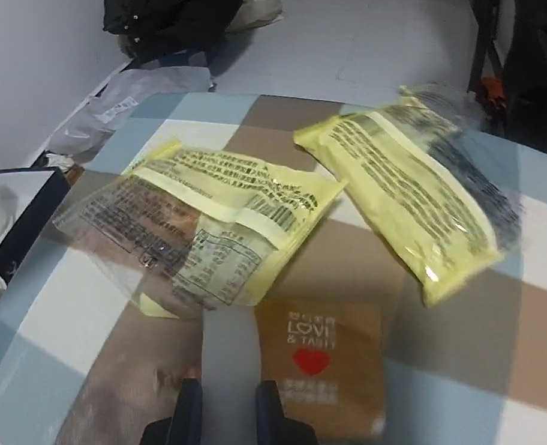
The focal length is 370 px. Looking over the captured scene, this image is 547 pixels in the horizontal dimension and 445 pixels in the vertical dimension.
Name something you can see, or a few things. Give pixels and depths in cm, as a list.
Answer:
- red heart [319, 366]: 13.4 cm

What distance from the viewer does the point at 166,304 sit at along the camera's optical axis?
17.2 centimetres

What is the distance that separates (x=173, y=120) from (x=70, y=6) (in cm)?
102.2

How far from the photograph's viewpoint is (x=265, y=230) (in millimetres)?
169

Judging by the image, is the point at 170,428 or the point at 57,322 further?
the point at 57,322

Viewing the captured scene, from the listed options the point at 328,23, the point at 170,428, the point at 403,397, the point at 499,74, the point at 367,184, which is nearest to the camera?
the point at 170,428

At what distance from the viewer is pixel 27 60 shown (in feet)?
2.654

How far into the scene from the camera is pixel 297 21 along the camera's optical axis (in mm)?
1418

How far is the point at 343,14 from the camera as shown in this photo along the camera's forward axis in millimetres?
1449

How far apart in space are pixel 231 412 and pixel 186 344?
0.060m

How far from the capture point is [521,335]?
0.463ft

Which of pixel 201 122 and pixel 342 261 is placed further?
pixel 201 122

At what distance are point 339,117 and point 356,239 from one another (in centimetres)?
8.1

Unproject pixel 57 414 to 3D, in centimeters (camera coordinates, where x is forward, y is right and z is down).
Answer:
(13.9, -10.5, 9.0)

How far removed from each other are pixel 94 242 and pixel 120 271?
0.095 ft

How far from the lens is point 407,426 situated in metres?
0.126

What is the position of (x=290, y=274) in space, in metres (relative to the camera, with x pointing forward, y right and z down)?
(0.175, 0.008, 0.025)

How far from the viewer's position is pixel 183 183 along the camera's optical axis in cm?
18.8
